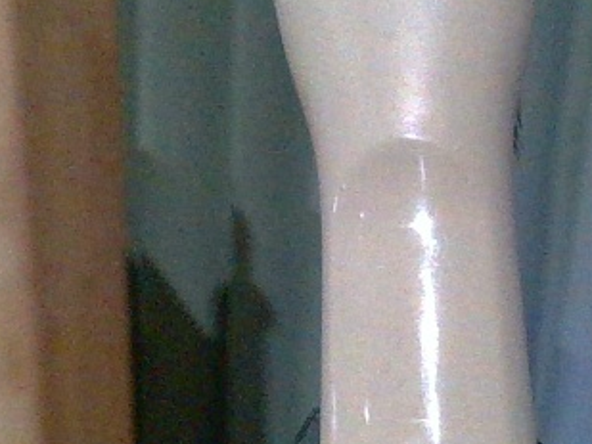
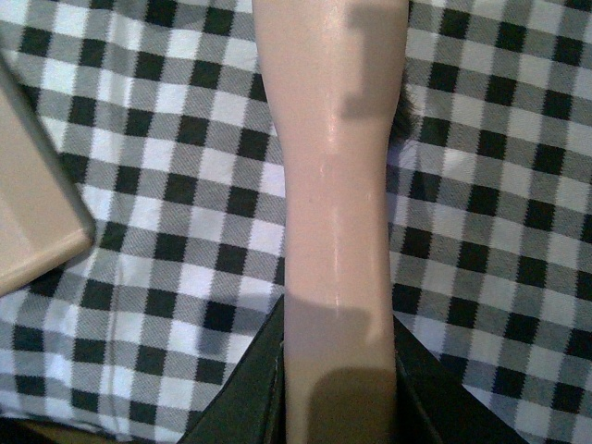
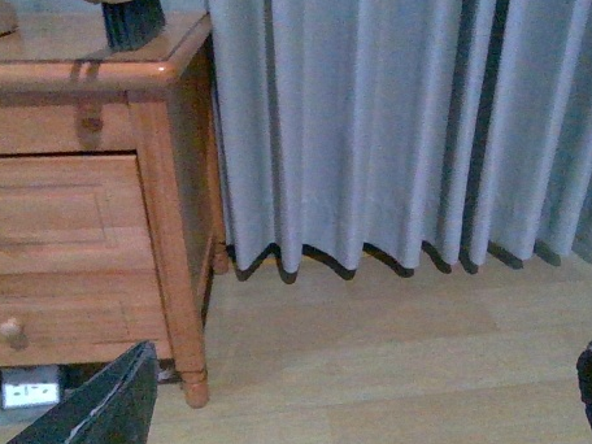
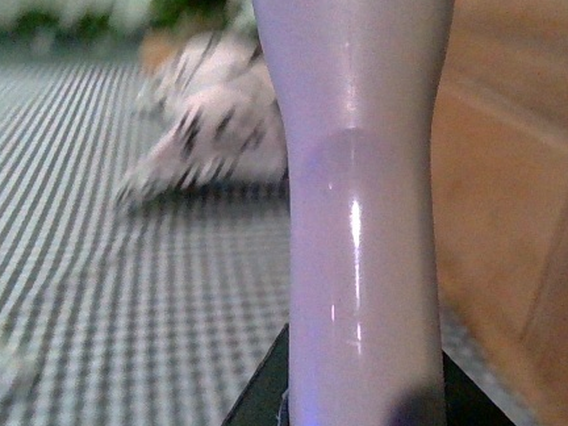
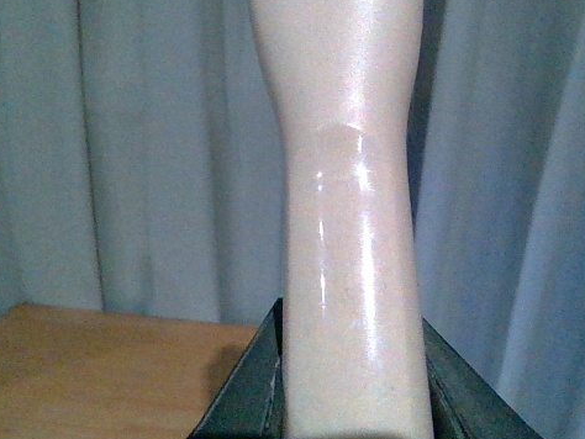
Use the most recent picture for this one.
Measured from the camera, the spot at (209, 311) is seventy-one centimetres away.
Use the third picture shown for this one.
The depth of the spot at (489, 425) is seventy-five centimetres.
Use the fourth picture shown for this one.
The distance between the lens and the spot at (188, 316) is fifty-six centimetres.
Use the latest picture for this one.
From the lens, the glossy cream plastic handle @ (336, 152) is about nine centimetres away.
